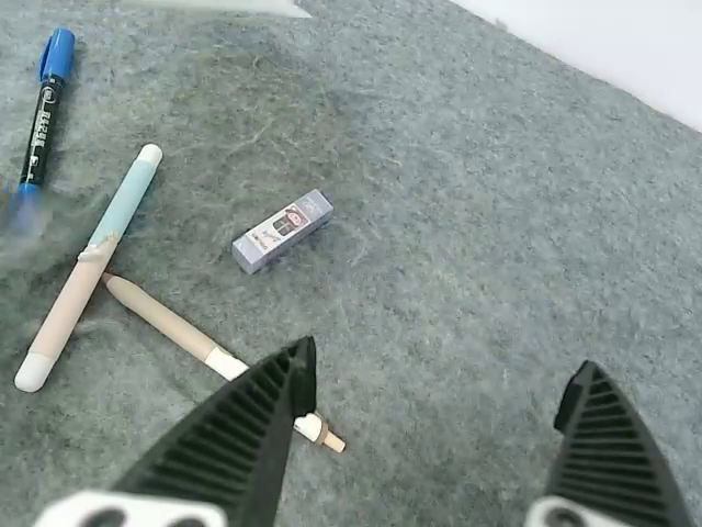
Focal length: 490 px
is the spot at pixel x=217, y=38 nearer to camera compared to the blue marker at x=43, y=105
no
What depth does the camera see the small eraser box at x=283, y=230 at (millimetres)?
274 millimetres
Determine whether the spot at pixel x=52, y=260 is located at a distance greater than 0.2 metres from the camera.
yes
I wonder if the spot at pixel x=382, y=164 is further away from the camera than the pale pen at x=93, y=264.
yes
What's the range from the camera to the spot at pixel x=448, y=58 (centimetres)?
38.5 centimetres
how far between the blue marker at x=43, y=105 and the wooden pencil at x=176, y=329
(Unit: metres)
0.154 metres
